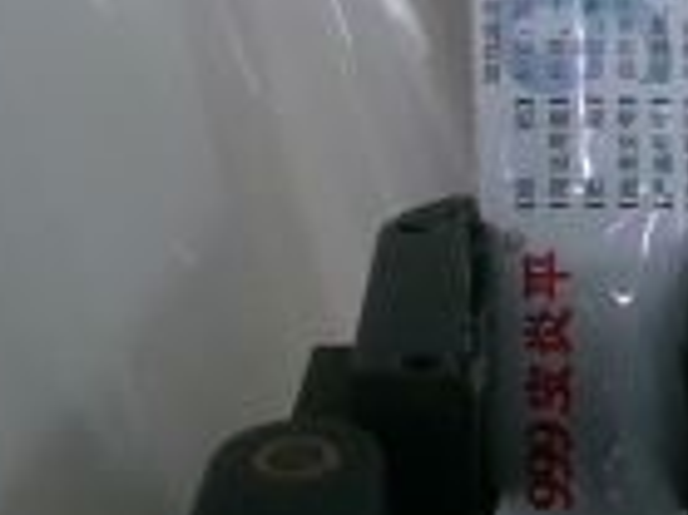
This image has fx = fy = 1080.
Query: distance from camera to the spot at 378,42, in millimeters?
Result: about 177 millimeters
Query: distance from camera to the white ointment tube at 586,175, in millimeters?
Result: about 88 millimeters
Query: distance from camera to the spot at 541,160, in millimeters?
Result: about 89 millimeters
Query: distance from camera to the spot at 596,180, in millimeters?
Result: about 88 millimeters
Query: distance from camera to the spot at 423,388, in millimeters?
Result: about 76 millimeters
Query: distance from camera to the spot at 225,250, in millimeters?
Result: about 190 millimeters
